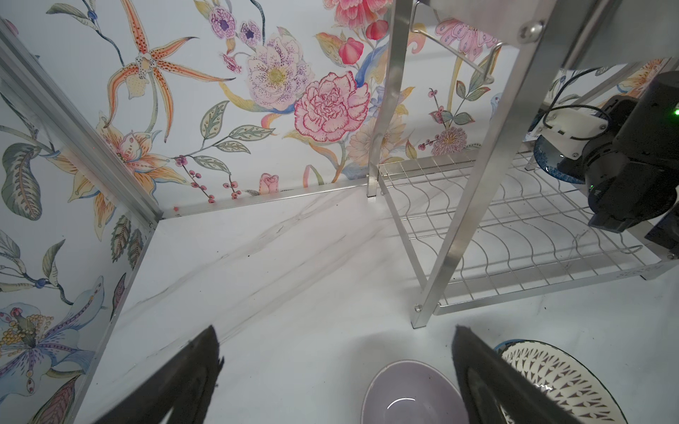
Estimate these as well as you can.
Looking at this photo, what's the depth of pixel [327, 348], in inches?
13.6
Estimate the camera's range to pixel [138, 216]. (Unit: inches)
21.0
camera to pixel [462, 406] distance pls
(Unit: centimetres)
24.9
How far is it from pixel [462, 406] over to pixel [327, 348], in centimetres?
17.4
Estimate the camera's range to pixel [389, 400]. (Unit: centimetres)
29.8
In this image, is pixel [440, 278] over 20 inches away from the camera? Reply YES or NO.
NO
